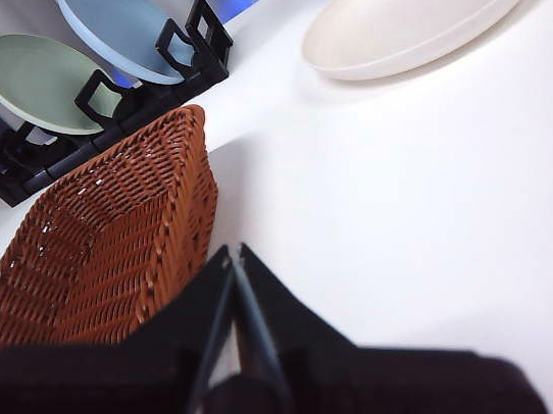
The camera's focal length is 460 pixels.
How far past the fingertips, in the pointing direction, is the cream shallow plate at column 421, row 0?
34.5 cm
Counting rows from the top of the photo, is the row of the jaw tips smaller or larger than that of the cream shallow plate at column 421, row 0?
Larger
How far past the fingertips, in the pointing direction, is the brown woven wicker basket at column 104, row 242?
26.1 cm
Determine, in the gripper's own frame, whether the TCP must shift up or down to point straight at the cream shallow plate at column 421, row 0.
Up
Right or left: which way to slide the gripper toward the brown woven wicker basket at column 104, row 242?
Left
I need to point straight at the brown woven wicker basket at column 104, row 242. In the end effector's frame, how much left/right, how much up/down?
Left 11.8 cm and down 14.2 cm
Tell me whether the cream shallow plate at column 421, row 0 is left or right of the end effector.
Right
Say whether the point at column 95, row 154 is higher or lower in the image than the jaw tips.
Higher
